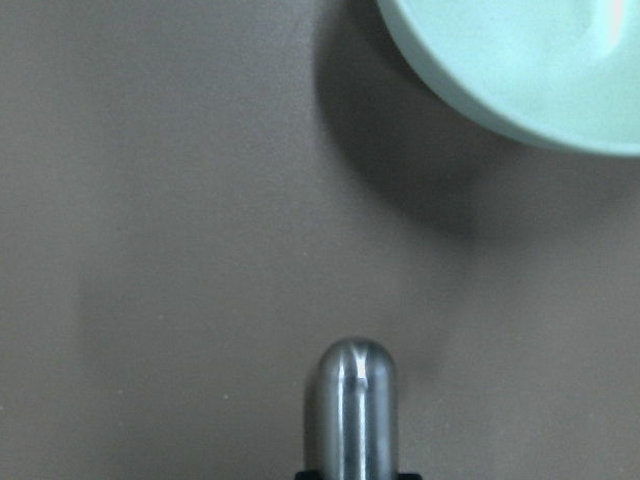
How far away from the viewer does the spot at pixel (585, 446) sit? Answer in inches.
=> ~7 inches
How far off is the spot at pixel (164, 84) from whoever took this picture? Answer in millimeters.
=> ~162 millimeters
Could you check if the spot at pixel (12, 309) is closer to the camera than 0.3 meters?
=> yes
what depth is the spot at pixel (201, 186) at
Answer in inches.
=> ~6 inches
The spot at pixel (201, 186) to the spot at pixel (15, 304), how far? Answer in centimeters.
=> ~7 centimeters
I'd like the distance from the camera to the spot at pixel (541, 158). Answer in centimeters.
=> ~17 centimeters
